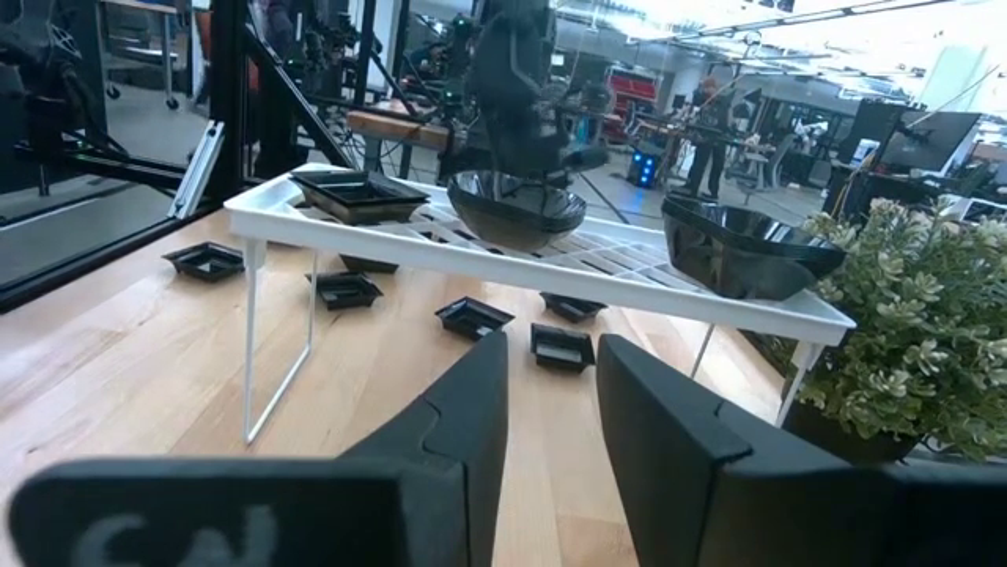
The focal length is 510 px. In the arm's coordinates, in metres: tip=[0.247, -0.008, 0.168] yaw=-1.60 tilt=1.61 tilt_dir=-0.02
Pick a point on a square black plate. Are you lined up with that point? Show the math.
Square black plate: at (469, 317)
Where the gripper would land if lowered straight down: below the picture
Gap right in the picture ≈ -0.013 m
Gap up in the picture ≈ 0.381 m
Picture right, in the arm's axes = (cos(yaw), sin(yaw)) = (cos(-1.60), sin(-1.60)) = (-0.029, -1.000)
Picture up, in the arm's axes = (-sin(yaw), cos(yaw)) = (1.000, -0.029)
Move = gap right × picture right + gap up × picture up = -0.013 × (-0.029, -1.000) + 0.381 × (1.000, -0.029) = (0.381, 0.002) m
Goal = tip + move = (0.247, -0.008) + (0.381, 0.002) = (0.628, -0.006) m
Length of the move = √(0.381² + 0.002²) = 0.381 m
Lined up (within 0.02 m)? 0.381 ≥ 0.02, so no
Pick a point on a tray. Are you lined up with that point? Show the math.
Tray: at (560, 347)
Where the gripper would land if lowered straight down: below the picture
Gap right in the picture ≈ 0.079 m
Gap up in the picture ≈ 0.354 m
Picture right, in the arm's axes = (cos(yaw), sin(yaw)) = (cos(-1.60), sin(-1.60)) = (-0.029, -1.000)
Picture up, in the arm's axes = (-sin(yaw), cos(yaw)) = (1.000, -0.029)
Move = gap right × picture right + gap up × picture up = 0.079 × (-0.029, -1.000) + 0.354 × (1.000, -0.029) = (0.352, -0.089) m
Goal = tip + move = (0.247, -0.008) + (0.352, -0.089) = (0.599, -0.097) m
Length of the move = √(0.352² + (-0.089)²) = 0.363 m
Lined up (within 0.02 m)? 0.363 ≥ 0.02, so no
